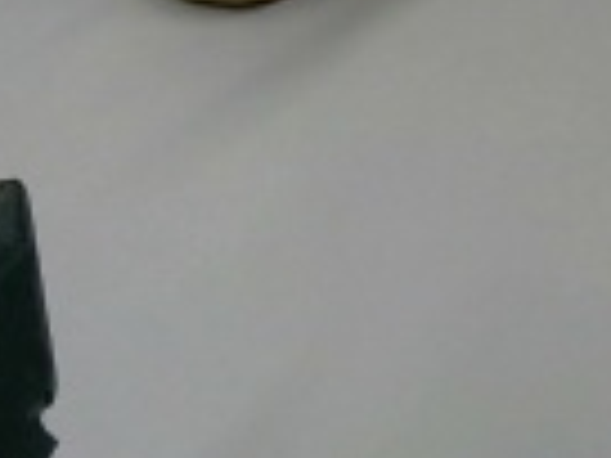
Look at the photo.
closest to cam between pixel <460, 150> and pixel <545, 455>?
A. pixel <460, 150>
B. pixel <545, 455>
B
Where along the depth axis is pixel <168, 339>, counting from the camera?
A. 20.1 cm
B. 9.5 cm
A
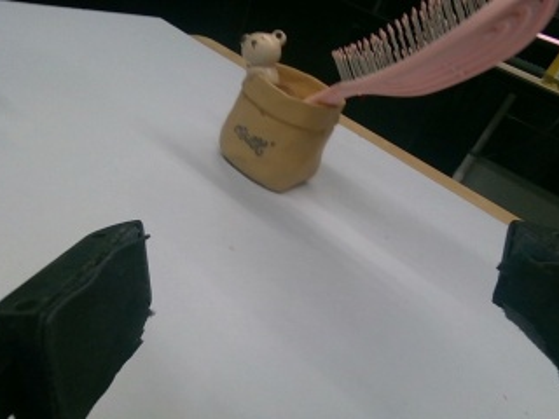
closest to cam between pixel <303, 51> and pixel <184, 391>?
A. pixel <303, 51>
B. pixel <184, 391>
B
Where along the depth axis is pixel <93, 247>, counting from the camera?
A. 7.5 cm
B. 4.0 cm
A
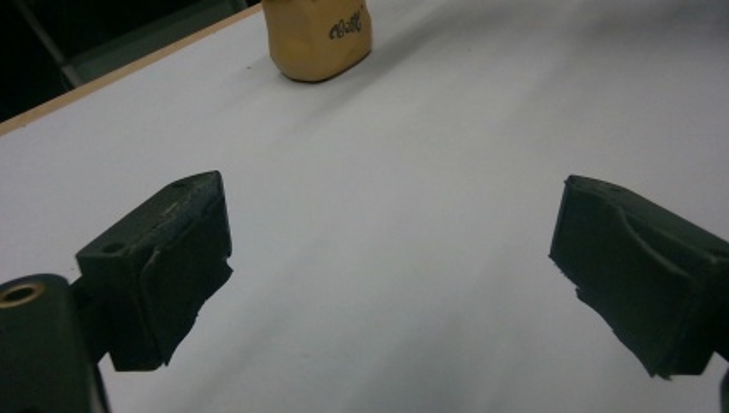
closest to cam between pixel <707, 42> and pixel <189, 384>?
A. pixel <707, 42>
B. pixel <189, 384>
B
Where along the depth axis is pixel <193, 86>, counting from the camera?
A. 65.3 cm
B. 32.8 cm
B
